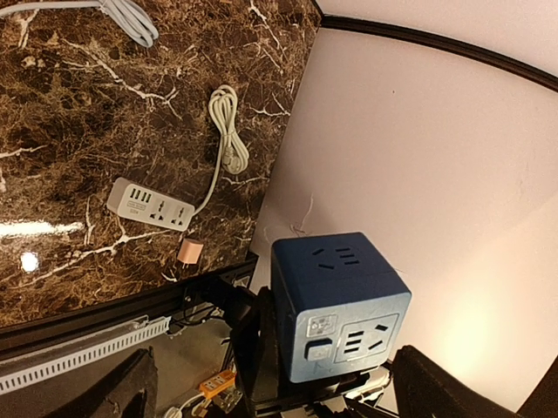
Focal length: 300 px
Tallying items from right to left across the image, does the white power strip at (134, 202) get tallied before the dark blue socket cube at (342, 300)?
No.
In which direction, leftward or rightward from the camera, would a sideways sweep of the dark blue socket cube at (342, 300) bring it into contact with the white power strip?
Leftward.
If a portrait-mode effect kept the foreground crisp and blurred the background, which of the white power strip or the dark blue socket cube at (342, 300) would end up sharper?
The dark blue socket cube.
